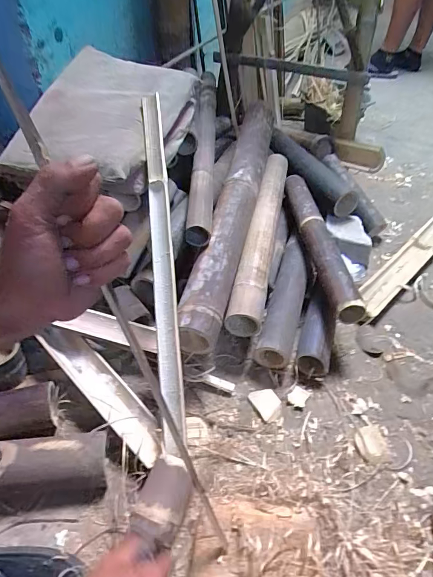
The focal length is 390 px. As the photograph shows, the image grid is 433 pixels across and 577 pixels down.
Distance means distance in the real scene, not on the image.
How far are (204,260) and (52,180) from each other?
48.3 centimetres

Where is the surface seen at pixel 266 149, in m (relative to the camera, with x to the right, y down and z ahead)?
(0.129, -0.354, 0.984)

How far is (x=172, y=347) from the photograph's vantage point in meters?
0.636

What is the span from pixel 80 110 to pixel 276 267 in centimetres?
51.9

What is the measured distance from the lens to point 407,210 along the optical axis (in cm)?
111.6

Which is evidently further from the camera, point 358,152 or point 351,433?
point 358,152

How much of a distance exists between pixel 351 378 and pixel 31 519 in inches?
22.28

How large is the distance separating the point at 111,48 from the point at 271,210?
0.894m

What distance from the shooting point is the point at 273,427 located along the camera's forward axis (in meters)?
0.649

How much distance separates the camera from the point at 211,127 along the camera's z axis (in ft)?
4.068

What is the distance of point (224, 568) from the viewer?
1.565ft

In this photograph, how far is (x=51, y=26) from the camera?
79.9 centimetres

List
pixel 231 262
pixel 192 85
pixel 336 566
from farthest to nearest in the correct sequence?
1. pixel 192 85
2. pixel 231 262
3. pixel 336 566

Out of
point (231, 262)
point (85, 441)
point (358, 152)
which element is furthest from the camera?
point (358, 152)

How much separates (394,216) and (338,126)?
14.33 inches

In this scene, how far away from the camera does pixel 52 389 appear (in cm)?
63.6

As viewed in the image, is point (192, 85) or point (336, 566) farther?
point (192, 85)

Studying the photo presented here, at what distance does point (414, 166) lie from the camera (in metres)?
1.283

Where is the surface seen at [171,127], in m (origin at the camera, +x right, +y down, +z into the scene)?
(-0.089, -0.318, 0.765)

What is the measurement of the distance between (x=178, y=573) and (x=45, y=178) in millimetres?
520

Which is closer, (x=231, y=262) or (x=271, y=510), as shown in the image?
(x=271, y=510)

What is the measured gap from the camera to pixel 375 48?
189.4 cm

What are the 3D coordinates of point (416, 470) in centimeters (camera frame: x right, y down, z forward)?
(31.3, 28.5, 60.4)
